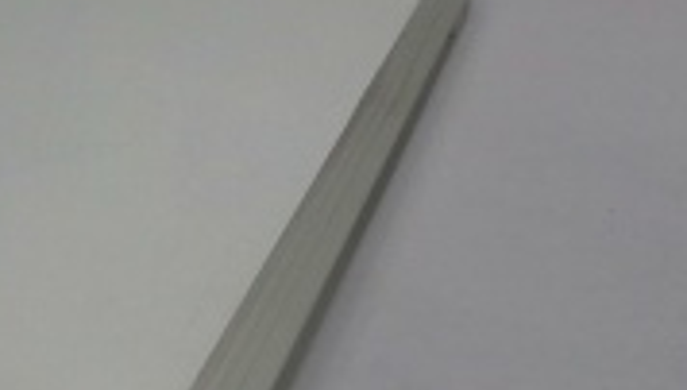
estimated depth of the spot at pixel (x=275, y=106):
0.27 meters
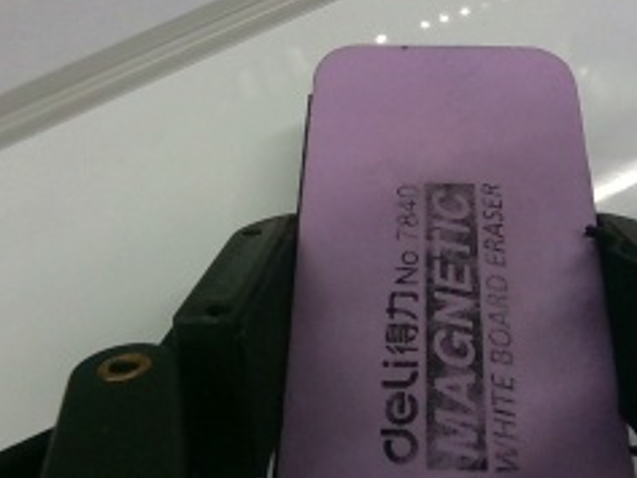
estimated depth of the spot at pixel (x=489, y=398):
0.08 meters
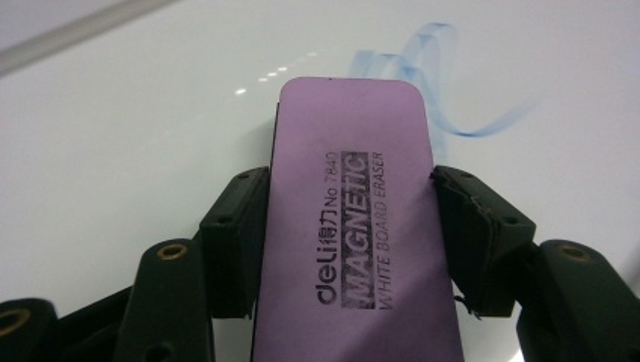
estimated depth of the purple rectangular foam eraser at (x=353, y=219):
0.08 meters
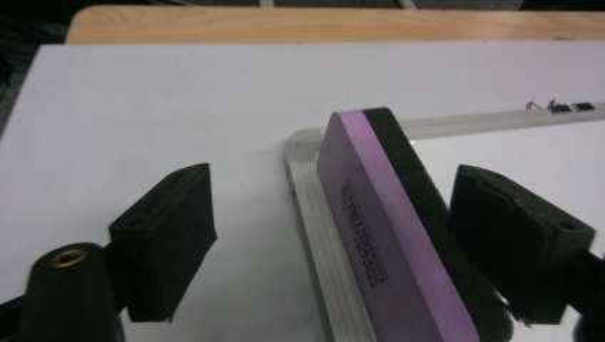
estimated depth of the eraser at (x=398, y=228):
0.11 meters
